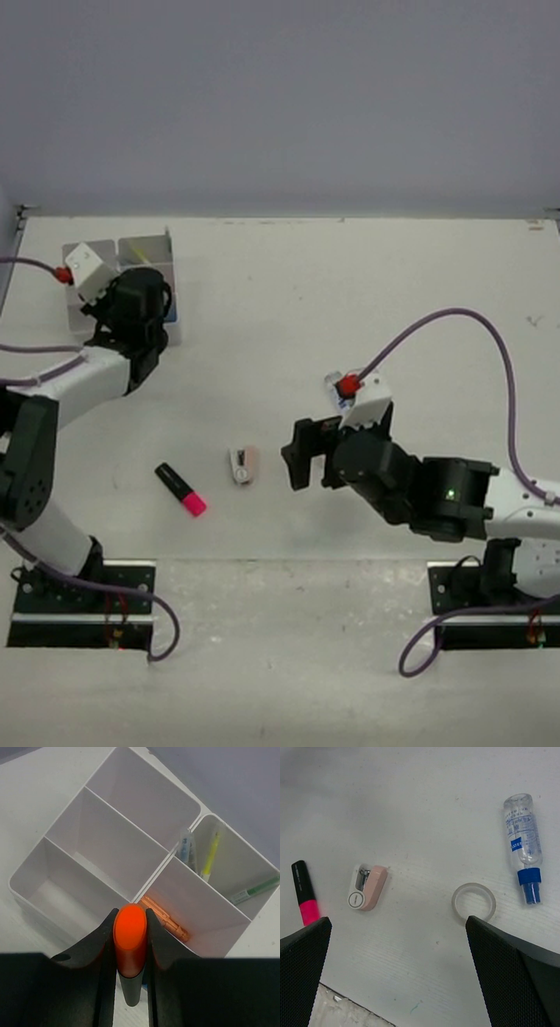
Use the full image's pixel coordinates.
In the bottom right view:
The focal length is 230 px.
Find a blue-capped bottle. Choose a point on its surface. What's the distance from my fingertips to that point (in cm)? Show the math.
Where the fingertips would meet: at (398, 918), depth ≈ 14.9 cm
Blue-capped bottle: at (523, 843), depth ≈ 25.4 cm
Forward = object depth - fingertip depth = 25.4 - 14.9 = 10.5 cm
Right of the fingertips ≈ 13.8 cm
Down from the fingertips ≈ -7.0 cm
Total distance = √(forward² + right² + down²) = √(10.5² + 13.8² + (-7.0)²) = 18.7 cm
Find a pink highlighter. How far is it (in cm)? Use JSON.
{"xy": [305, 894], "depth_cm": 34.0}
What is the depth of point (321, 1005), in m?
0.310
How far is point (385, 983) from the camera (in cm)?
29.6
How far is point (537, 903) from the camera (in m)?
0.264
